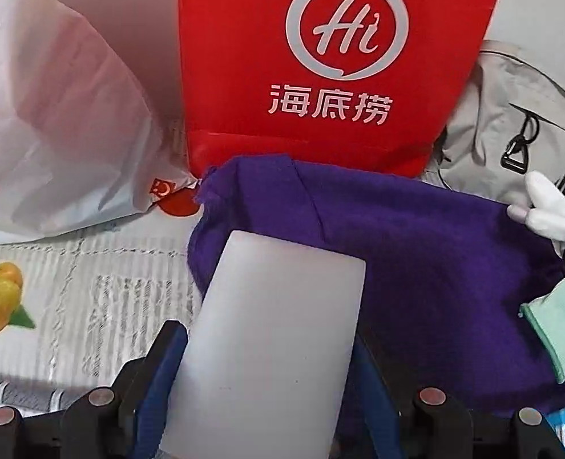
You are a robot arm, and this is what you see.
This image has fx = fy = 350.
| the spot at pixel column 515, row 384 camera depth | 22 centimetres |
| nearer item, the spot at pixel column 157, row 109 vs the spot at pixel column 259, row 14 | the spot at pixel column 259, row 14 |
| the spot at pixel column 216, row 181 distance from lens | 26 centimetres |
